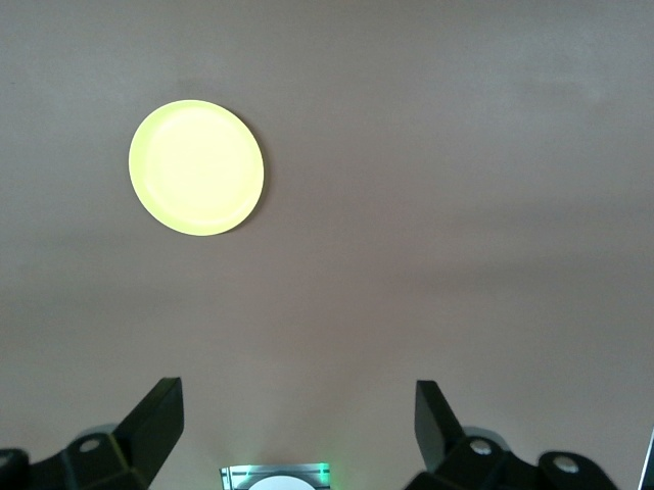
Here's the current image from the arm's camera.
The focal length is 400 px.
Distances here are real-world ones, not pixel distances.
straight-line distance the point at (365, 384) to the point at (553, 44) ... 22.4 in
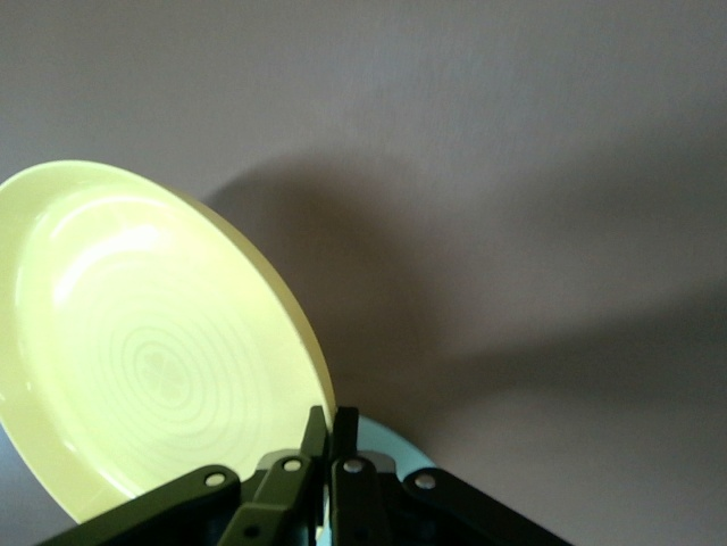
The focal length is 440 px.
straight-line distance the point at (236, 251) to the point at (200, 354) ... 2.1 in
